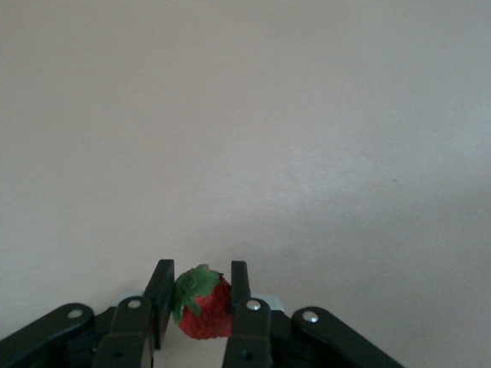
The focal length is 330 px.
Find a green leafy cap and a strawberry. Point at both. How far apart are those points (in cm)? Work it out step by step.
Green leafy cap: at (199, 281), depth ≈ 15.0 cm
Strawberry: at (201, 308), depth ≈ 14.2 cm
Difference across the image ≈ 0.9 cm
Depth difference = 15.0 - 14.2 = 0.8 cm
Straight-line distance = √(difference across the image² + depth difference²) = √(0.9² + 0.8²) = 1.2 cm
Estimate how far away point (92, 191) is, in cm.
21.6
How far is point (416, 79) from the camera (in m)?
0.298
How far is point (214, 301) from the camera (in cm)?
14.4
